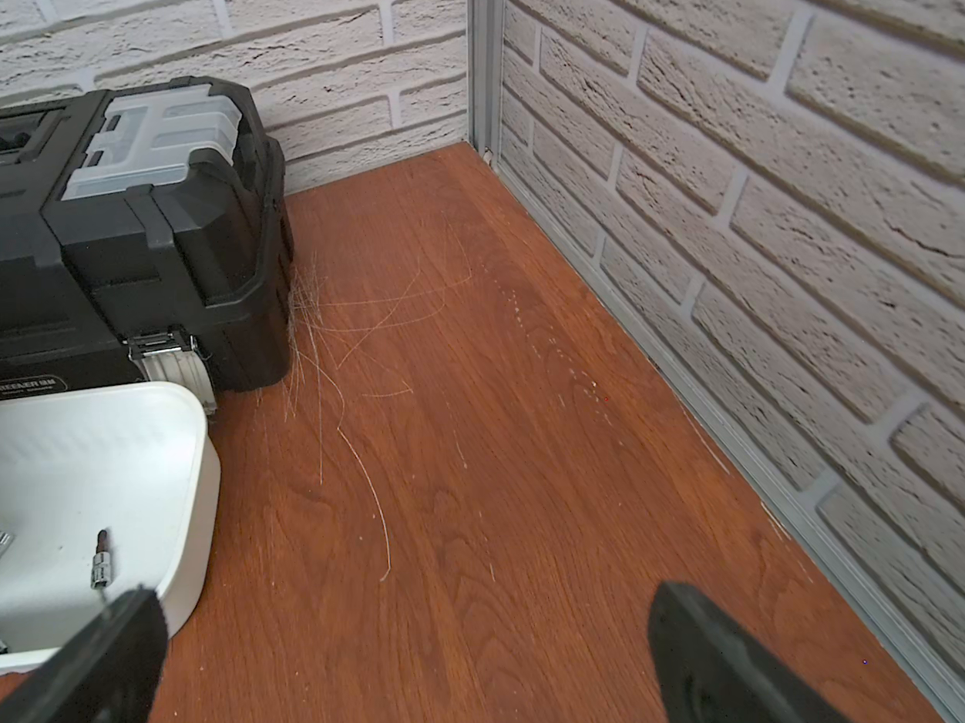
**Should the TCP slide left or right to align with the black toolbox @ (62, 243)?**
Left

**How far forward must the end effector still travel before its fingertips draw even with the black toolbox @ (62, 243)?**
24.0 centimetres

**Is the white storage box @ (68, 464) at a distance of less than 19 centimetres from the tips of the gripper fingers? Answer yes or no.**
No

